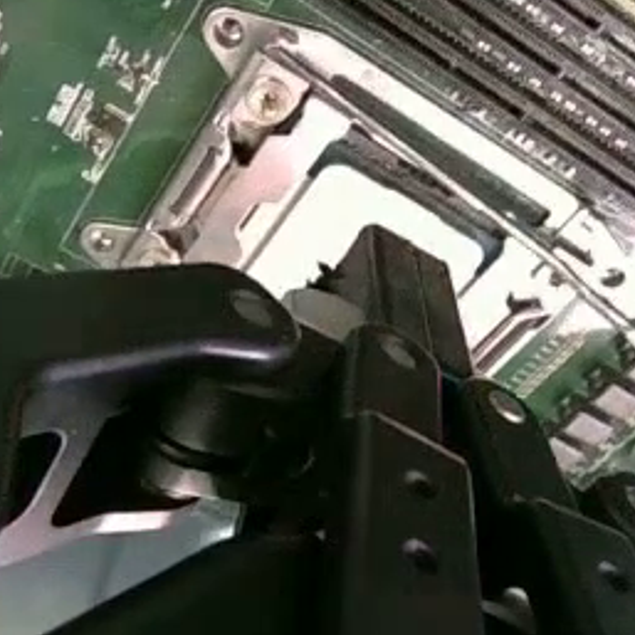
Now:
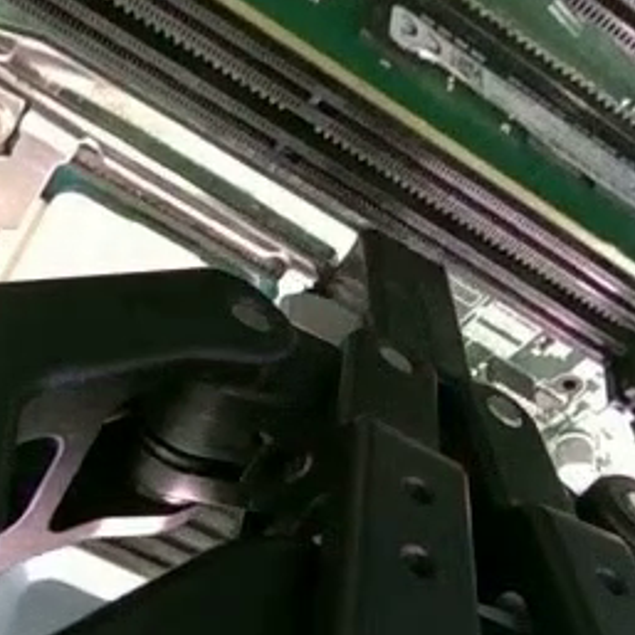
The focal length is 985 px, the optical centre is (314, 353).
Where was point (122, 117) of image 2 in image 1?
[382, 98]
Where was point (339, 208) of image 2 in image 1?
[562, 172]
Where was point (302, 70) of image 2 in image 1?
[554, 48]
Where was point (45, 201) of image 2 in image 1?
[311, 176]
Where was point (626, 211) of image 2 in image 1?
out of view
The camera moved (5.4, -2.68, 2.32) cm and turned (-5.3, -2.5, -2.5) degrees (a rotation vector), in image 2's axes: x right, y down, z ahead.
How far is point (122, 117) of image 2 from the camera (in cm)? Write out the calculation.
Same point in image 1: (382, 98)
Lens distortion: small
With the camera's turn undone = (382, 98) rotated by (5.3, 2.5, 2.5) degrees = (441, 1)
Parallax in x = 441 − 122 = 319 px
Pixels from centre = 441 − 314 = 127 px
Depth = (focal length × move right − pixels from centre × move ahead) / parallax = (985 × 5.4 − 127 × 2.32) / 319 = (5319 − 294.64) / 319 = 5024.36 / 319 = 15.8 cm
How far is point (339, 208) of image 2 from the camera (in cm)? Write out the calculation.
Same point in image 1: (562, 172)
Lens distortion: small
With the camera's turn undone = (562, 172) rotated by (5.3, 2.5, 2.5) degrees = (624, 85)
Parallax in x = 624 − 339 = 285 px
Pixels from centre = 624 − 314 = 310 px
Depth = (focal length × move right − pixels from centre × move ahead) / parallax = (985 × 5.4 − 310 × 2.32) / 285 = (5319 − 719.2) / 285 = 4599.8 / 285 = 16.1 cm
